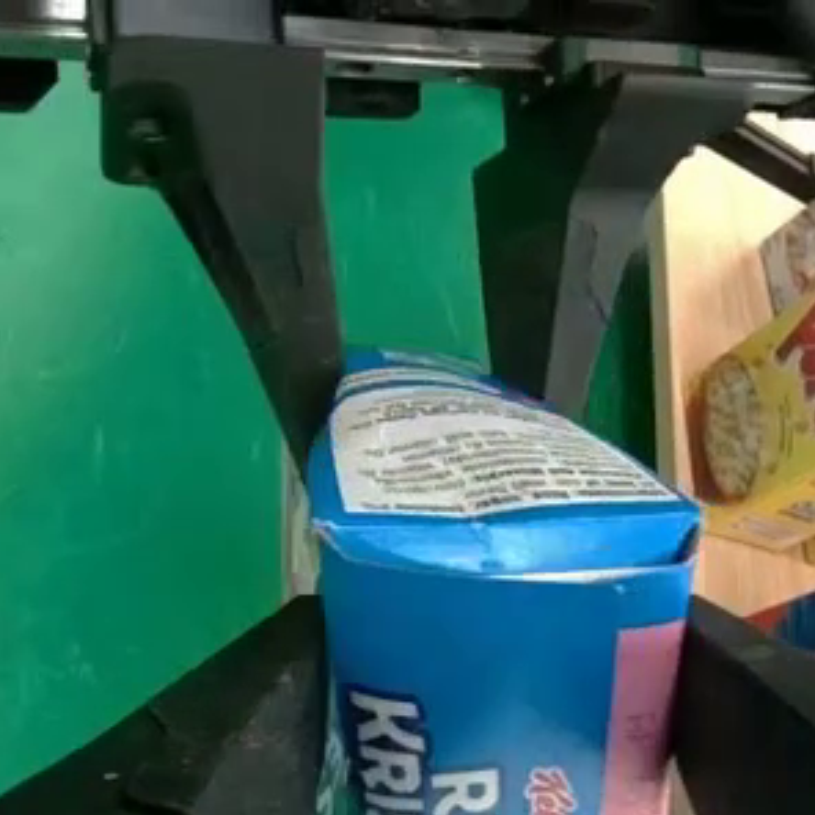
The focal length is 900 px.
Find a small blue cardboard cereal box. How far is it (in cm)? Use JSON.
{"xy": [505, 535], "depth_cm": 8.4}
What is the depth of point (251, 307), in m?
0.134
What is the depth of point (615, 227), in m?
0.146
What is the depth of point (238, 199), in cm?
12.5
